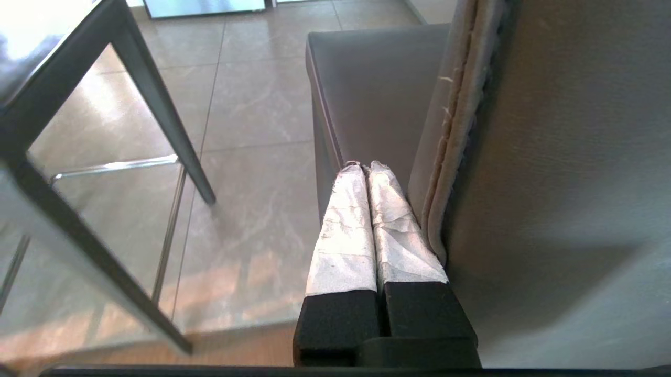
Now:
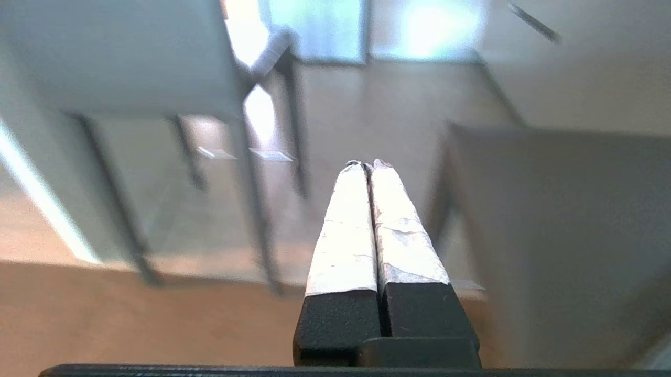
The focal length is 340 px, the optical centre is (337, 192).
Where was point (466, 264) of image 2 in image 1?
hidden
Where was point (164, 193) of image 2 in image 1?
[16, 234]
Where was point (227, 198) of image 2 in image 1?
[108, 226]
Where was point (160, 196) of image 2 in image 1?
[9, 239]
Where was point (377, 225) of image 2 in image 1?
on the gripper
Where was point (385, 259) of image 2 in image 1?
on the gripper
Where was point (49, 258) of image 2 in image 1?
out of view
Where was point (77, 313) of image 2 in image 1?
out of view
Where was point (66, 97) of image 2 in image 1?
out of view
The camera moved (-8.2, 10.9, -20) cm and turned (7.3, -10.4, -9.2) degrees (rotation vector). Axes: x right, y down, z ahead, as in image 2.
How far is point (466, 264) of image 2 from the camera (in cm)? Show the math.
Match in image 1: hidden, so can't triangulate
Depth by eye: about 102.9 cm
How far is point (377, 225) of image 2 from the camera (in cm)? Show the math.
Match in image 1: it moves with the camera, so can't triangulate
Depth by eye: about 10.5 cm
